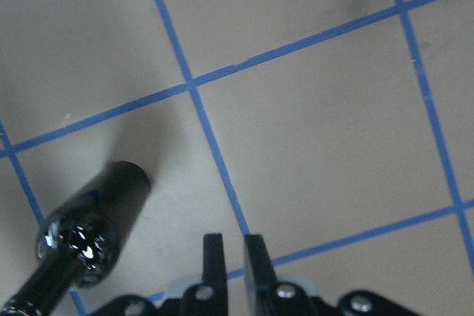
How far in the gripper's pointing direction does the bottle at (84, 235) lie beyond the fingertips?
6.0 inches
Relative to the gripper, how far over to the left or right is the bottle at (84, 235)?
Left by 4.2 inches
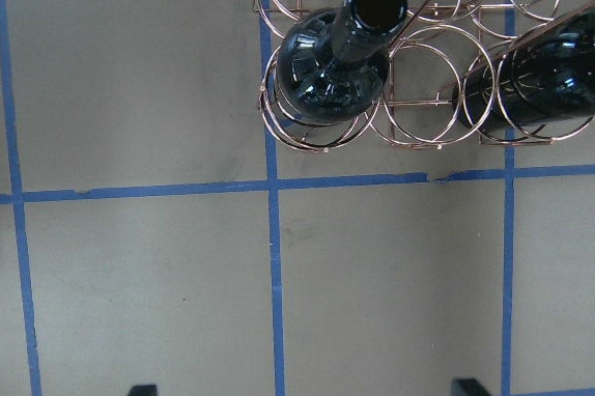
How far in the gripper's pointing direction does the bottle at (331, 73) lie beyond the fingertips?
5.2 inches
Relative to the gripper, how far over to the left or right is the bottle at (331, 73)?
Right by 1.0 inches
